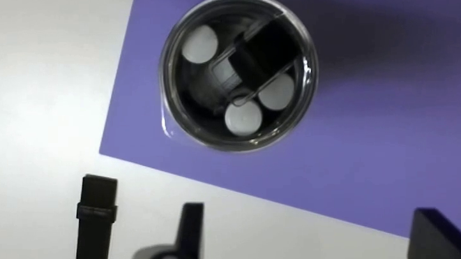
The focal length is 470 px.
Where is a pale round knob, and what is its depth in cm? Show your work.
Pixel: (200, 46)
Edge pixels: (192, 62), (209, 27)
Apparent span = sqrt((209 - 192)^2 + (62 - 27)^2) = 39 px
Actual span ≈ 2.0 cm
Depth = focal length * actual span / apparent span = 470 * 2.0 / 39 = 24.1 cm
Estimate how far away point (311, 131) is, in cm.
36.7
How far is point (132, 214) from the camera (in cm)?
38.3
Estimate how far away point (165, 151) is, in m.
0.37
